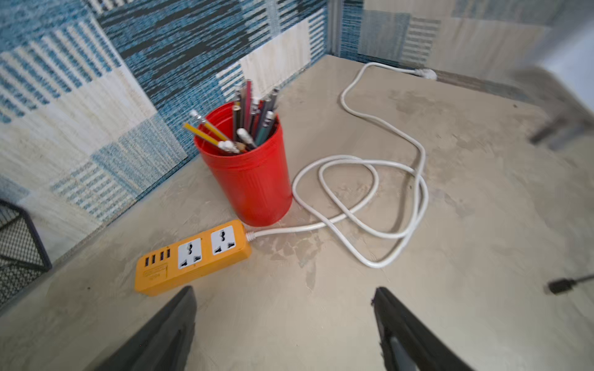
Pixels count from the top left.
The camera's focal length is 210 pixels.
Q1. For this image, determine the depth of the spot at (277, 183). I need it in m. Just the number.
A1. 0.276

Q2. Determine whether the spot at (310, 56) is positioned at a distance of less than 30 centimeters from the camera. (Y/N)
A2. N

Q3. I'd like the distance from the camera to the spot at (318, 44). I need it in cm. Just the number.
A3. 65.7

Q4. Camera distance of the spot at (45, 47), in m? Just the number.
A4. 0.265

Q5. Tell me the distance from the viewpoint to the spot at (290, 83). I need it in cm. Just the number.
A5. 59.0

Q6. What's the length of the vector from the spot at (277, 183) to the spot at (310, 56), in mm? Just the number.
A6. 527

